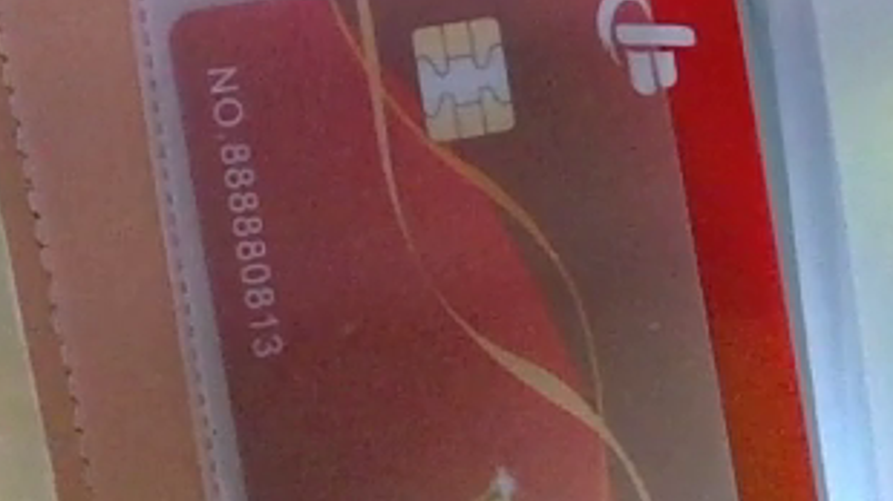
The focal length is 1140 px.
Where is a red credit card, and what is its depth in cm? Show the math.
Pixel: (496, 309)
Edges: (214, 443), (791, 352)
Span in pixels = sqrt((791 - 214)^2 + (443 - 352)^2) = 584 px
Real span: about 5.8 cm
Distance from the camera = focal length * real span / span in pixels = 1140 * 5.8 / 584 = 11.3 cm
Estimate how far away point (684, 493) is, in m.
0.113
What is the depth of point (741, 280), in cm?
11.3
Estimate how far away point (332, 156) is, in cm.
11.0
